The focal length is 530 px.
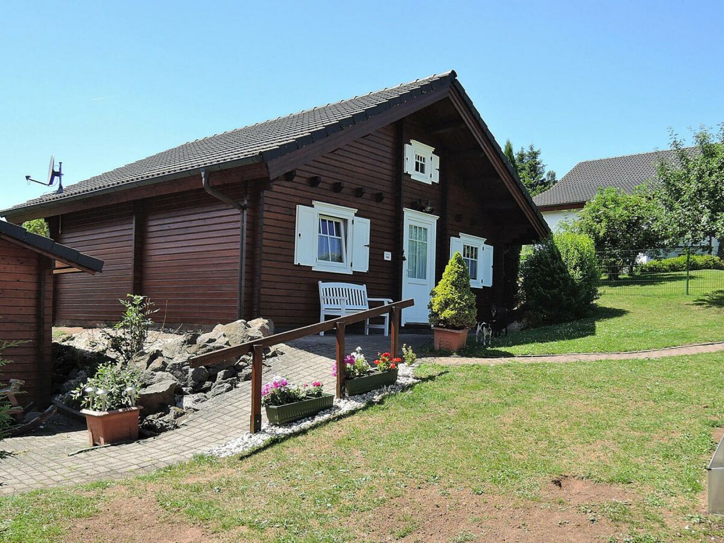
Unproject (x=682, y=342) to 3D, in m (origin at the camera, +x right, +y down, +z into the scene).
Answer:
(5.86, 1.29, 9.75)

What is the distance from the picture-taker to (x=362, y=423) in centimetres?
541

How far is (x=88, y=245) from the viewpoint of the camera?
12.3m

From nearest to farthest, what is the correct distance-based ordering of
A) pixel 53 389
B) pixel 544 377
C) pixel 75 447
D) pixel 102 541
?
1. pixel 102 541
2. pixel 75 447
3. pixel 544 377
4. pixel 53 389

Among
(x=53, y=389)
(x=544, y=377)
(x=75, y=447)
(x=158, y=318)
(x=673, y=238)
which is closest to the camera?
(x=75, y=447)

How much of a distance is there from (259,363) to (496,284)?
11414mm

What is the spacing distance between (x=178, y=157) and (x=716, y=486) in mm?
11657

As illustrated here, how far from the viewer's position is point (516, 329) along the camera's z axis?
14664 mm

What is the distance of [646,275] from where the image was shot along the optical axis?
752 inches

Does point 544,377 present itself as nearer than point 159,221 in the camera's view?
Yes

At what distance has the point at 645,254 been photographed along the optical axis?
743 inches

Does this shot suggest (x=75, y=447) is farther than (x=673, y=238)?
No

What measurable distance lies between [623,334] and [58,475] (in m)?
9.93

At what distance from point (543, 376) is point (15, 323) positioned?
7.43 metres

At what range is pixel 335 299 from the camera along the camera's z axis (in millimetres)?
10016

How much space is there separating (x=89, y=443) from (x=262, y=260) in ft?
13.3

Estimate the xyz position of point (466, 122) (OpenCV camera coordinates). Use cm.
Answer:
(239, -343, 1227)

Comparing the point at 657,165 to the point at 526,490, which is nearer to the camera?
the point at 526,490

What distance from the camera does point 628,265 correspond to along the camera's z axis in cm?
1906

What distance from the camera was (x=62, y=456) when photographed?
5348mm

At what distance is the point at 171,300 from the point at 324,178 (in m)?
3.79

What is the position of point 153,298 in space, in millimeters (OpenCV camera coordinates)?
(-4186, 551, 10719)

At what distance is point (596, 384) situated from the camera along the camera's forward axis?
21.3ft
